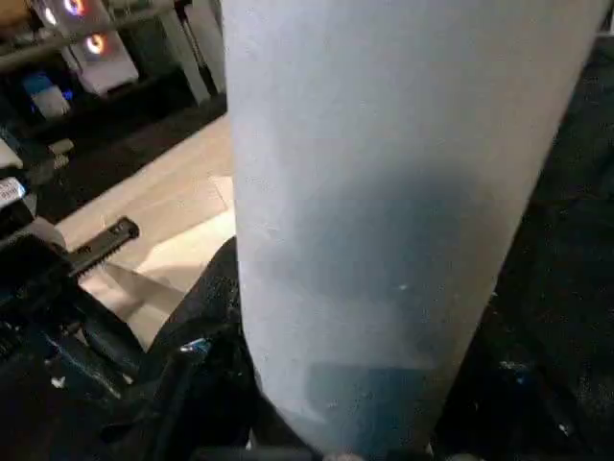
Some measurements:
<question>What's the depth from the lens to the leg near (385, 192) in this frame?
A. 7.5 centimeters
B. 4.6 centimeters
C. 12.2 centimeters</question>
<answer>B.</answer>
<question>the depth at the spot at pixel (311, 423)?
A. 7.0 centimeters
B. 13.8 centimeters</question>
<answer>A.</answer>
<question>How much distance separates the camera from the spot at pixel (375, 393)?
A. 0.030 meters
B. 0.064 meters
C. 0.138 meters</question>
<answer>B.</answer>
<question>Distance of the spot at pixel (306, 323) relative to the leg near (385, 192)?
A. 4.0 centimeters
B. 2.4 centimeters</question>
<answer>B.</answer>
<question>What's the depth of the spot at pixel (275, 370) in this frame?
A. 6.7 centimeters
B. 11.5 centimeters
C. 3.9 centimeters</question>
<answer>A.</answer>
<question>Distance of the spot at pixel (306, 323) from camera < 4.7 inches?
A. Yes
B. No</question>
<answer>A.</answer>
